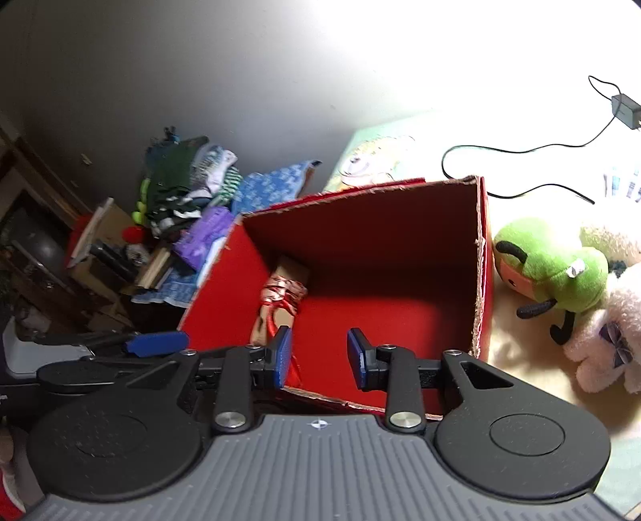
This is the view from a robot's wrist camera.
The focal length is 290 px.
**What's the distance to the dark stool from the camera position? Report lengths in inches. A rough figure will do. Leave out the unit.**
No dark stool visible.

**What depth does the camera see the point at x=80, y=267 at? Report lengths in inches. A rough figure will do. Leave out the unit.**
36

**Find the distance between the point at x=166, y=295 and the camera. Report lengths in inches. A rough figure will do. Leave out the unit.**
27

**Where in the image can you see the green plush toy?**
x=552, y=273

